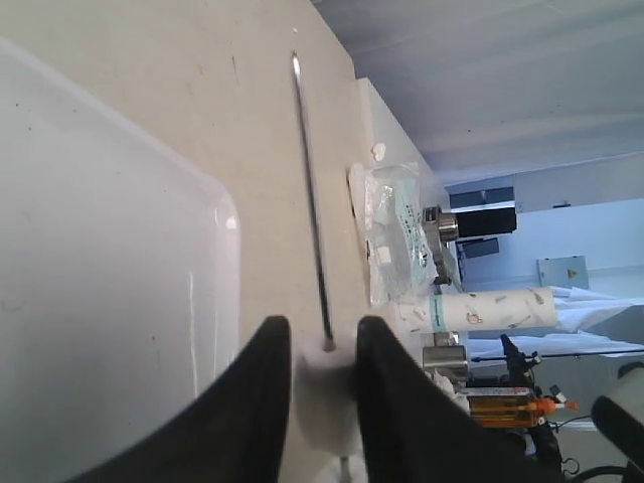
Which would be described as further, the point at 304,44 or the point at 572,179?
the point at 572,179

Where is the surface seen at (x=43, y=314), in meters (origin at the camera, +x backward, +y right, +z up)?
(-0.198, -0.110, -0.038)

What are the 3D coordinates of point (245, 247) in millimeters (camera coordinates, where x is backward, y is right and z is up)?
(-370, -57, -21)

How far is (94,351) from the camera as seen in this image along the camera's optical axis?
0.218 metres

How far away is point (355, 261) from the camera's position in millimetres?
650

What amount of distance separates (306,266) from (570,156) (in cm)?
154.8

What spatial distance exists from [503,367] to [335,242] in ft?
4.936

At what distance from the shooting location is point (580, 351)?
3439 mm

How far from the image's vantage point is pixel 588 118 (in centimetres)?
140.7

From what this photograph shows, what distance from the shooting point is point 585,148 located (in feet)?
5.428

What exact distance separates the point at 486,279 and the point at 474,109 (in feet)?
11.470

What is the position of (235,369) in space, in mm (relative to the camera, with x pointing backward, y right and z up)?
(-90, -15, -27)

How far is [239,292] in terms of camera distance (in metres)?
0.352

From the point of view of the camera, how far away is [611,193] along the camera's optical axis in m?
3.638

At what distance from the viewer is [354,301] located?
2.021ft

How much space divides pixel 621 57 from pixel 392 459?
1250 millimetres

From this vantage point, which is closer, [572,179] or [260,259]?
[260,259]

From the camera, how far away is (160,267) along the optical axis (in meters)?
0.269

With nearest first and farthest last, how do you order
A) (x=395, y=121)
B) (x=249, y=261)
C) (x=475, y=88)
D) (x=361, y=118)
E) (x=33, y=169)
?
1. (x=33, y=169)
2. (x=249, y=261)
3. (x=361, y=118)
4. (x=395, y=121)
5. (x=475, y=88)

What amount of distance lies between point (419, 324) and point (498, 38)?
0.580m

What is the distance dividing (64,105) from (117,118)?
31mm

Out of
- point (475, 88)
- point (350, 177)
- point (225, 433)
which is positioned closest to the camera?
point (225, 433)
